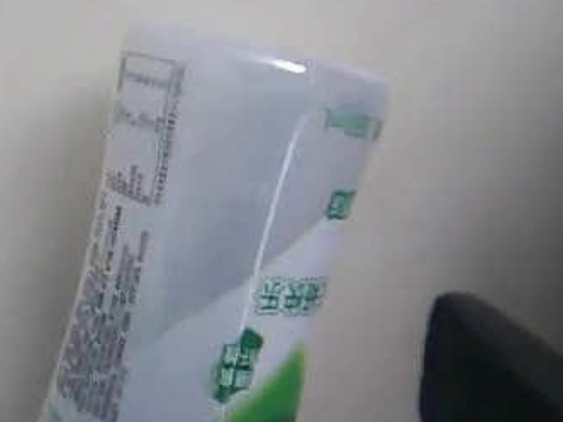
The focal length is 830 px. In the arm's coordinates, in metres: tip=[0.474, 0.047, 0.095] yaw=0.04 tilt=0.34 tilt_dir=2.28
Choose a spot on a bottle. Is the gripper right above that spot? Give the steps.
Bottle: at (202, 258)
Going straight down, the gripper lands at: (222, 262)
Offset right in the picture ≈ -0.004 m
Offset up in the picture ≈ 0.000 m
Picture right, in the arm's axes = (cos(yaw), sin(yaw)) = (cos(0.04), sin(0.04)) = (0.999, 0.040)
Picture up, in the arm's axes = (-sin(yaw), cos(yaw)) = (-0.040, 0.999)
Move = offset right × picture right + offset up × picture up = -0.004 × (0.999, 0.040) + 0.000 × (-0.040, 0.999) = (-0.004, 0.000) m
Goal = tip + move = (0.474, 0.047) + (-0.004, 0.000) = (0.470, 0.047) m
Distance to move = √((-0.004)² + 0.000²) = 0.004 m
Lined up (within 0.02 m)? 0.004 < 0.02, so yes
